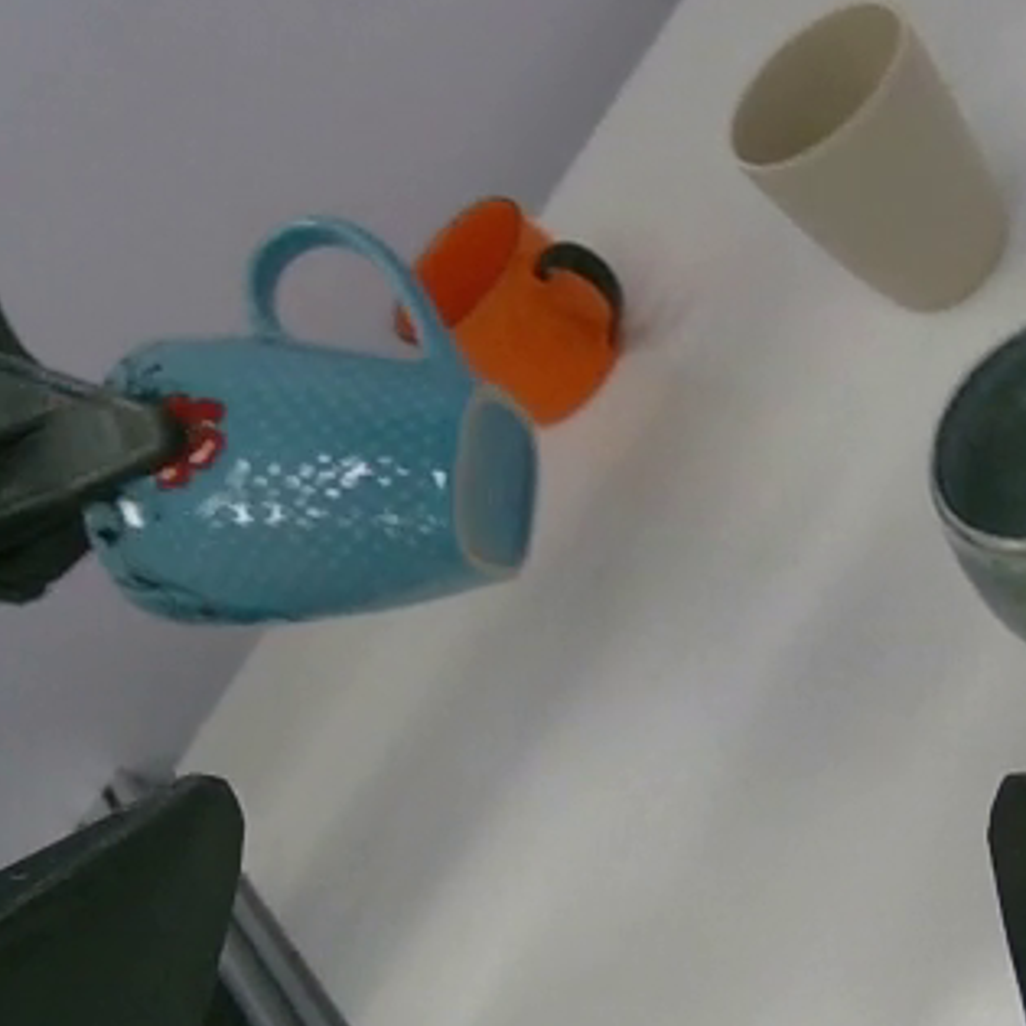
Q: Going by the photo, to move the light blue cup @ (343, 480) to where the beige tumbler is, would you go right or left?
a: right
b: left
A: a
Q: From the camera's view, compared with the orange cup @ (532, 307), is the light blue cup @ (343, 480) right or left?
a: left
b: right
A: a
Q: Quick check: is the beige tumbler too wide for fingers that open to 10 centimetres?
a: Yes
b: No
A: b
